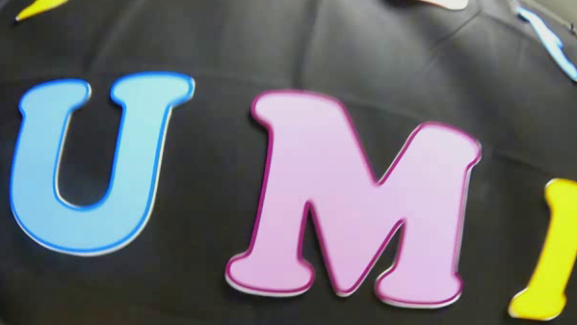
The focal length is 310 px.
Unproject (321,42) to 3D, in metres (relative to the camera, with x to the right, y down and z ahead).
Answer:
(0.055, -0.226, 0.471)

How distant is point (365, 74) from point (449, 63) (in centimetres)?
19.1

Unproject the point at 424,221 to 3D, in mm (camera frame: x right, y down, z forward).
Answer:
(192, 83, 397)

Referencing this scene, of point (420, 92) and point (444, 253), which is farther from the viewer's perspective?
point (420, 92)

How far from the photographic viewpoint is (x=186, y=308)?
0.369m

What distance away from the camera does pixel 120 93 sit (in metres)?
0.417

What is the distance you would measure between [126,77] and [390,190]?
0.435 m

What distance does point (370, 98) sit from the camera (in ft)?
1.455

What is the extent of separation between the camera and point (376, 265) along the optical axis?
37.9cm

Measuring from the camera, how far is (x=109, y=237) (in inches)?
14.74

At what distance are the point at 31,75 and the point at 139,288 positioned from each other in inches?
19.85

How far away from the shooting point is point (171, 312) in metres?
0.368

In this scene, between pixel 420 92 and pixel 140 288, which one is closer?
pixel 140 288

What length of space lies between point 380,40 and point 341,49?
84 millimetres

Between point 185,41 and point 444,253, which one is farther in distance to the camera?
point 185,41

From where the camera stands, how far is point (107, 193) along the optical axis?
383mm

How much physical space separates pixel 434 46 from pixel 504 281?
0.483 meters

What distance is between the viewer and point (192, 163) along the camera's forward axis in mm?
400

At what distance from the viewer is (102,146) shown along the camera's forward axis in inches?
15.61

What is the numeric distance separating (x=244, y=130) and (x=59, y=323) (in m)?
0.504

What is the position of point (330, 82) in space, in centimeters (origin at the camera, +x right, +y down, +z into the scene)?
(6.3, -13.8, 44.6)
